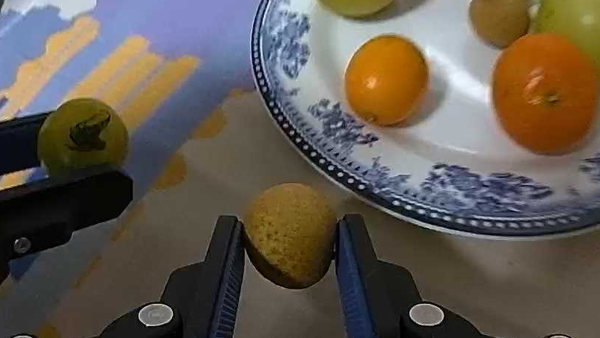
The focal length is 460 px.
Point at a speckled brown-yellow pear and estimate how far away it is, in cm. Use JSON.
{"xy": [288, 218], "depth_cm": 10.7}
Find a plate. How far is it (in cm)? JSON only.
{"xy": [449, 169], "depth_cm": 15.1}
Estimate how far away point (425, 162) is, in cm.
15.4
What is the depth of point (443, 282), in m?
0.134
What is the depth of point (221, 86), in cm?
21.0
